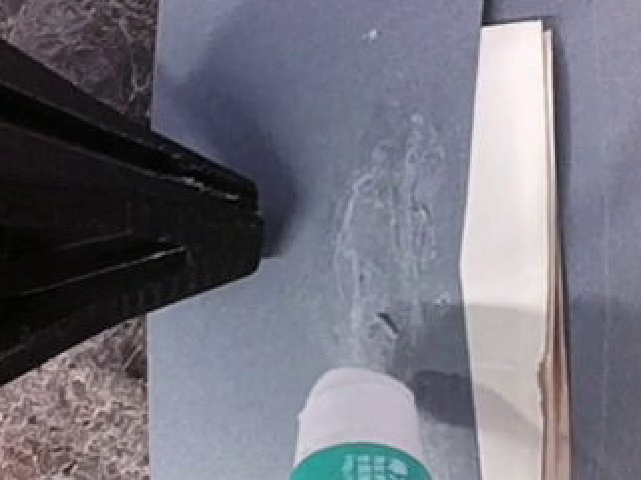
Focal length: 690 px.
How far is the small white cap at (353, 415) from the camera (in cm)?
11.8
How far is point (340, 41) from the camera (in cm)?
14.8
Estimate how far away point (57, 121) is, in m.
0.123
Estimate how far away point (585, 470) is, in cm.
12.1
